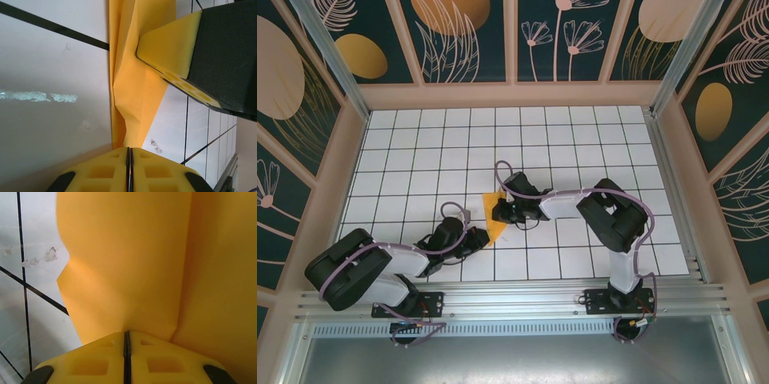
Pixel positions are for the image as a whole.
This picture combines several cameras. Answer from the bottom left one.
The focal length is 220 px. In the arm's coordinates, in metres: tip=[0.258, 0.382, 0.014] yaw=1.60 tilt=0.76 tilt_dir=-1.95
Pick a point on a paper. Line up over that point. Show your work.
Paper: at (167, 227)
Where the gripper would land: (131, 340)
Gap right in the picture ≈ 0.018 m
Gap up in the picture ≈ 0.048 m
Picture right, in the arm's axes = (cos(yaw), sin(yaw)) = (cos(1.60), sin(1.60)) = (-0.029, 1.000)
Picture up, in the arm's axes = (-sin(yaw), cos(yaw)) = (-1.000, -0.029)
Move = gap right × picture right + gap up × picture up = 0.018 × (-0.029, 1.000) + 0.048 × (-1.000, -0.029) = (-0.049, 0.017) m
Target = tip + move = (0.258, 0.382) + (-0.049, 0.017) = (0.209, 0.399) m
Length of the move = √((-0.049)² + 0.017²) = 0.052 m
Already lined up (within 0.02 m)? 0.052 ≥ 0.02, so no
